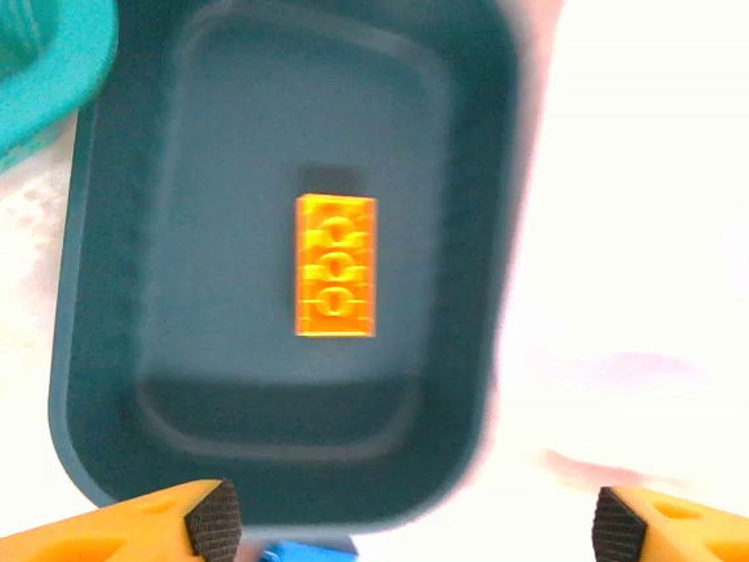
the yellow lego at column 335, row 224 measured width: 3.5 cm
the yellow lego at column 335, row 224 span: 6.4 cm
